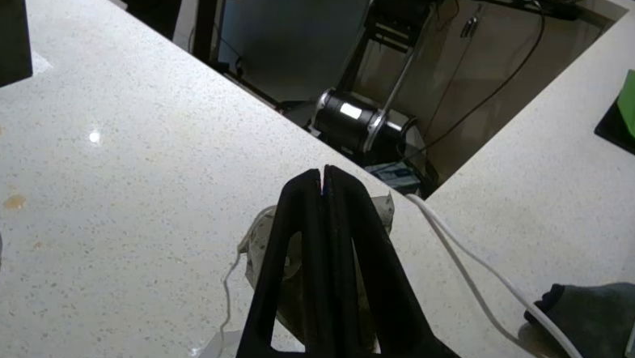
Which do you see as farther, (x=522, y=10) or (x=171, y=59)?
(x=522, y=10)

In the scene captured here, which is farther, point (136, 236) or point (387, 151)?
point (387, 151)

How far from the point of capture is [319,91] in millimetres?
1964

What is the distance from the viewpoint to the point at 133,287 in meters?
0.412

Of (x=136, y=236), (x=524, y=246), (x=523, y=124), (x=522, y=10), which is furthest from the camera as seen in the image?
(x=522, y=10)

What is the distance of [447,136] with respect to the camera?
1.716 metres

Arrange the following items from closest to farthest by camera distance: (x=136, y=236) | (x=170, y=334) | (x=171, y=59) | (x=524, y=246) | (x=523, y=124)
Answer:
(x=170, y=334), (x=136, y=236), (x=524, y=246), (x=171, y=59), (x=523, y=124)

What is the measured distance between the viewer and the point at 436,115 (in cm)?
171.1

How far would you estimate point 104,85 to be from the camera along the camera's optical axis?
609mm

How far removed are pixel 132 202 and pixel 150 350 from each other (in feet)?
0.517

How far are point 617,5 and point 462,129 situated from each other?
0.507 metres

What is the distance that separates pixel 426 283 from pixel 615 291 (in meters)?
0.171

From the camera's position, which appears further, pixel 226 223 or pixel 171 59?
pixel 171 59

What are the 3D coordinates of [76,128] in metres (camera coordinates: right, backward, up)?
(-0.257, -0.541, 0.054)

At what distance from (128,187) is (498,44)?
1.271 meters

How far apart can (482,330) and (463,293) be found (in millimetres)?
42

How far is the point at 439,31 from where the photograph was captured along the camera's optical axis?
62.14 inches

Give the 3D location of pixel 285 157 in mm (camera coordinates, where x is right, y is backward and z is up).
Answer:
(-38, -592, 24)

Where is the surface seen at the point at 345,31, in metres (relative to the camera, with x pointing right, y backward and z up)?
(0.087, -1.805, 0.497)

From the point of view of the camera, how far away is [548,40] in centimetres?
141.3

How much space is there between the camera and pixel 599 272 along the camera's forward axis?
579 millimetres

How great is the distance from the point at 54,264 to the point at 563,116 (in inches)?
29.60

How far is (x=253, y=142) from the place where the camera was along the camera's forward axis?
1.962 feet
